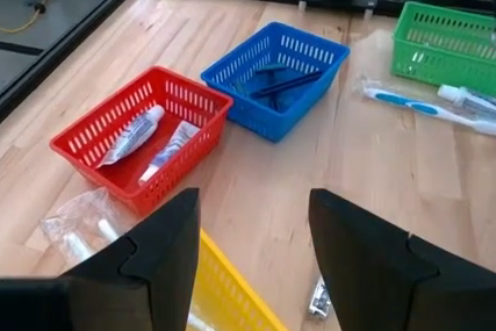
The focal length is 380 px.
For the white cap at (450,93) to stay on its side of the gripper but get farther away, must it move left or right in the camera's view?
Answer:
Right
Suppose you stand behind the camera facing the same way. Which shoulder, left or right, is the white cap at (450,93) closer to?
Answer:
Right
